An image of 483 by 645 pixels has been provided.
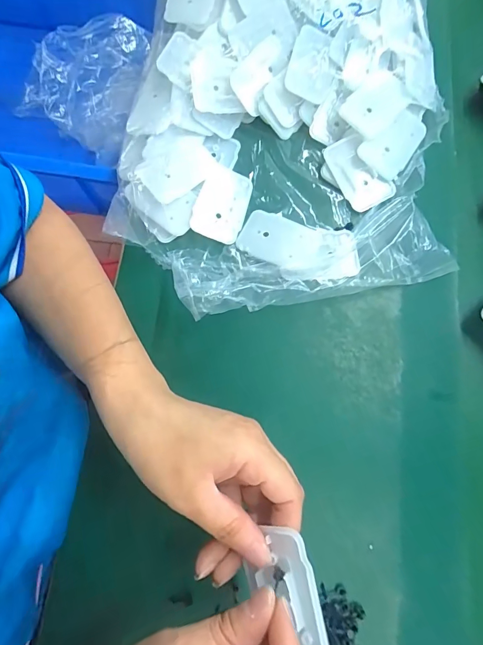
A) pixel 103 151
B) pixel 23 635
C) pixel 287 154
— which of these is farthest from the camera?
pixel 103 151

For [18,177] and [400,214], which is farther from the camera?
[400,214]

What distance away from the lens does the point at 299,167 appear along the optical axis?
356 millimetres

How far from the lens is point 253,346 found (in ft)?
1.063

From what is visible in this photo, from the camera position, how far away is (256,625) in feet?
0.634

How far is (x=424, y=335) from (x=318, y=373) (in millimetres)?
96

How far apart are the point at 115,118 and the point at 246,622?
0.584 m

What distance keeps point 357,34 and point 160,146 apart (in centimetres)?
20.6

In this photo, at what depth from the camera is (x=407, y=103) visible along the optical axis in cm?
34.3

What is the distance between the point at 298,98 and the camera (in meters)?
0.346

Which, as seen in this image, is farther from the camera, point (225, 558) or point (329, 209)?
point (329, 209)

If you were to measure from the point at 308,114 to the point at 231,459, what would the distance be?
318 mm

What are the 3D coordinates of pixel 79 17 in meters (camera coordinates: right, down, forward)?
(-0.285, -0.536, 0.623)

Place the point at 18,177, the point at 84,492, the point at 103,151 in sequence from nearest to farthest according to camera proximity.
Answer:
the point at 18,177
the point at 84,492
the point at 103,151

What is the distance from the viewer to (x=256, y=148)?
359mm

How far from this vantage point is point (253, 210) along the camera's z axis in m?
0.344

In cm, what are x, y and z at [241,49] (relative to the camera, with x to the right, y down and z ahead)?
(0.0, -25.3, 33.5)

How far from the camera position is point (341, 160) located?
34.5cm

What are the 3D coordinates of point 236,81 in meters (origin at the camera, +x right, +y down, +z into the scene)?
(-0.004, -0.222, 0.335)

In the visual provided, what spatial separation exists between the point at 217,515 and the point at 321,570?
0.454 feet

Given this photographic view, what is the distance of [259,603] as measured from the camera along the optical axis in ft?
0.650

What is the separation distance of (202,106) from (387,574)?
0.409 meters

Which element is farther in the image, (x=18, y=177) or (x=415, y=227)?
(x=415, y=227)
